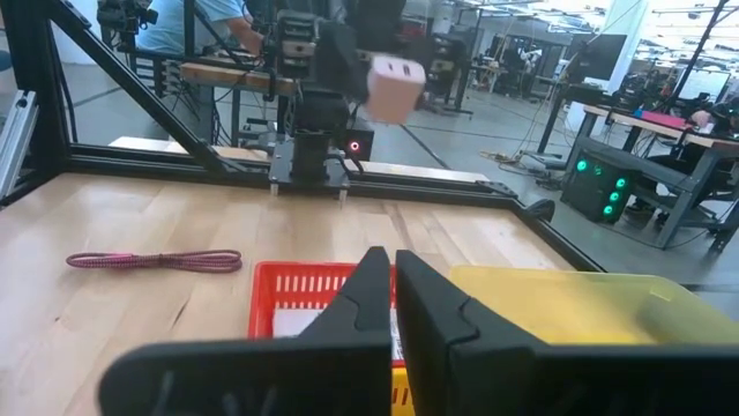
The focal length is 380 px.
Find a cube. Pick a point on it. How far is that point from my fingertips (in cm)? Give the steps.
Where the fingertips would meet: pixel (405, 271), depth ≈ 10.9 cm
Cube: pixel (398, 89), depth ≈ 30.4 cm
Forward = object depth - fingertip depth = 30.4 - 10.9 = 19.5 cm
Right of the fingertips ≈ 1.4 cm
Down from the fingertips ≈ -11.4 cm
Total distance = sqrt(forward^2 + right^2 + down^2) = sqrt(19.5^2 + 1.4^2 + (-11.4)^2) = 22.6 cm
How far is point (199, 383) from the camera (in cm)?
3.5
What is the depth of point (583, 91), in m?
3.66
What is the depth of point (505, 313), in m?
0.36
